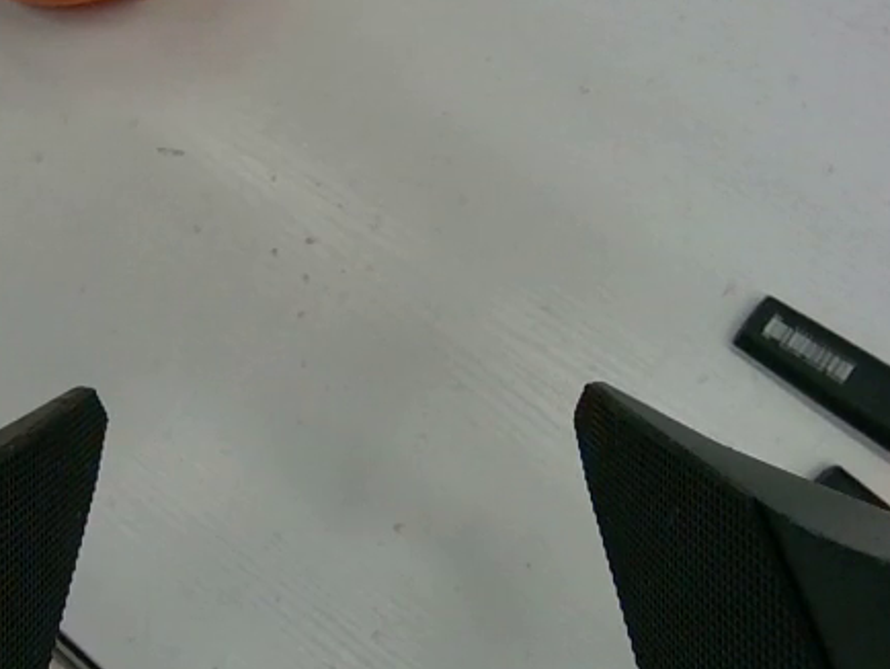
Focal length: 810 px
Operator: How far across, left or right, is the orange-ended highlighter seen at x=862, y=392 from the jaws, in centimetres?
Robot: 18.9 cm right.
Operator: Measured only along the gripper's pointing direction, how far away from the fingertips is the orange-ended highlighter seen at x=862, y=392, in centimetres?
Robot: 7.6 cm.
